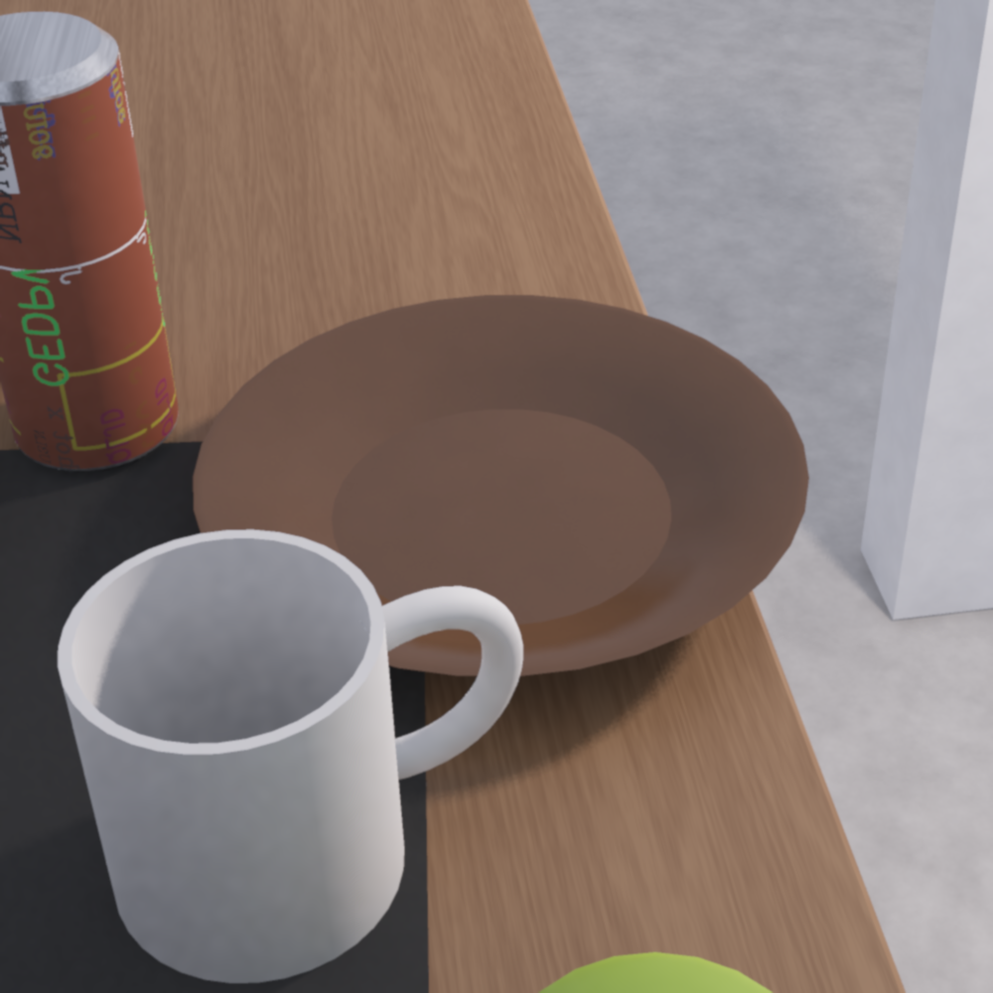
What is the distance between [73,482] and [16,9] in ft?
1.221

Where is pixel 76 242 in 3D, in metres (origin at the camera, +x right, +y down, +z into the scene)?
(-0.120, -0.072, 0.514)

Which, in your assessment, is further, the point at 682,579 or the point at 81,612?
the point at 682,579

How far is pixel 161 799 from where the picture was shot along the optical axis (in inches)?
14.97

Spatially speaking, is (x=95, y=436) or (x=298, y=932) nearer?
(x=298, y=932)

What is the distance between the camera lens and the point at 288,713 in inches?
18.04

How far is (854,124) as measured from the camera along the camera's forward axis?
8.687ft

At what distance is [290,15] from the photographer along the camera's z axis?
83.4 centimetres

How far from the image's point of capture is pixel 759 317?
7.407 feet

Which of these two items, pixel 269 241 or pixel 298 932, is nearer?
pixel 298 932

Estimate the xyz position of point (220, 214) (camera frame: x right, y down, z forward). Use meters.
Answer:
(-0.106, -0.108, 0.693)

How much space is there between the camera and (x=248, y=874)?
394mm

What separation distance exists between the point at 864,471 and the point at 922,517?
0.280 meters

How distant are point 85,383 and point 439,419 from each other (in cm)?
11.2

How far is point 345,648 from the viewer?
1.414ft

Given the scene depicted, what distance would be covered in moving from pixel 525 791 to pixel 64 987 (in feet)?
0.402

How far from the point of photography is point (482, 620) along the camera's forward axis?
0.423m

